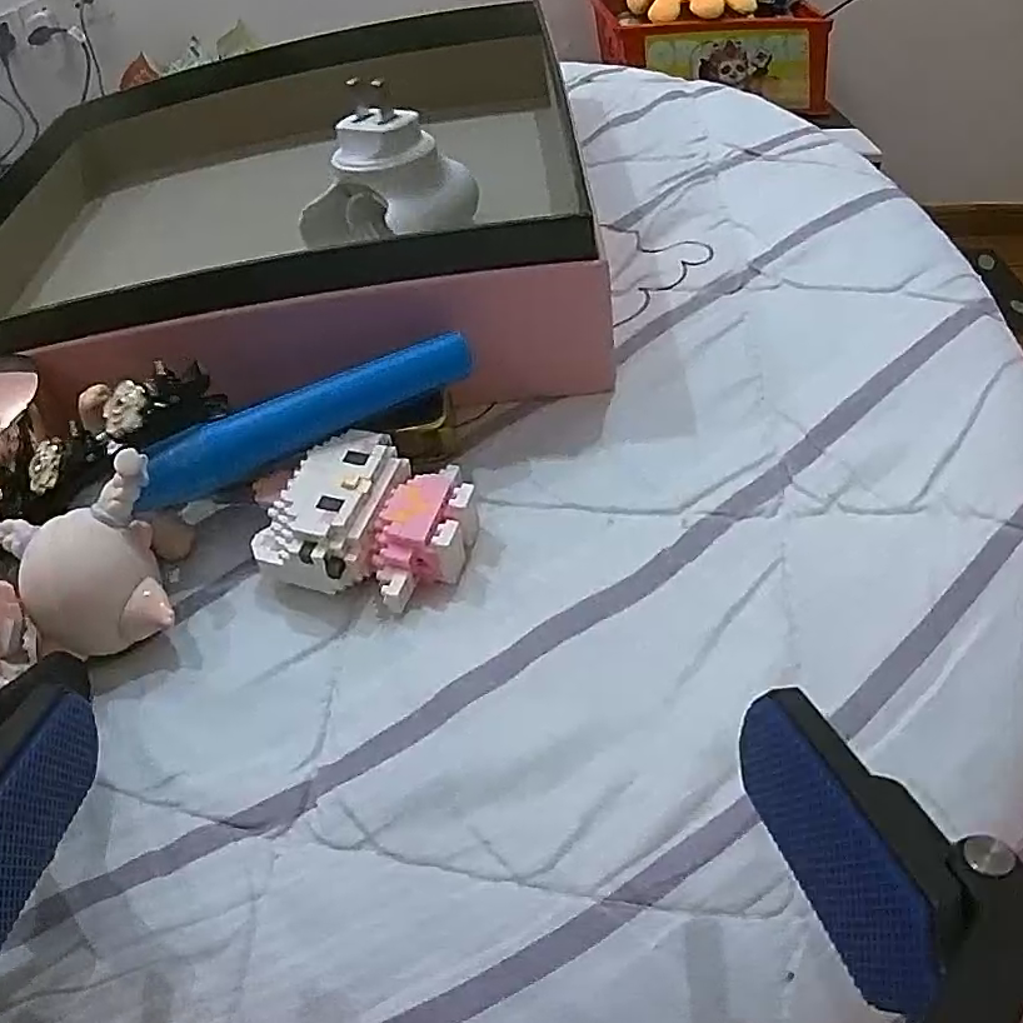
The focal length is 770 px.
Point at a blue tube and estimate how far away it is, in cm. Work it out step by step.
Position in the image: (223, 452)
Edge pixels: (144, 484), (469, 354)
Span in the image = sqrt((469 - 144)**2 + (484 - 354)**2) = 350 px
Real span ~ 9.4 cm
Distance = focal length * real span / span in the image = 770 * 9.4 / 350 = 20.7 cm
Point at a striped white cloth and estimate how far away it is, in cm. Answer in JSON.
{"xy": [417, 926], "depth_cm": 13.6}
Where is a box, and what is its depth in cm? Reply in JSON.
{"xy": [778, 56], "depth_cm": 89.1}
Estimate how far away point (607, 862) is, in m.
0.138
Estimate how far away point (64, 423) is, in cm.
24.3
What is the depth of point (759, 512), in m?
0.185
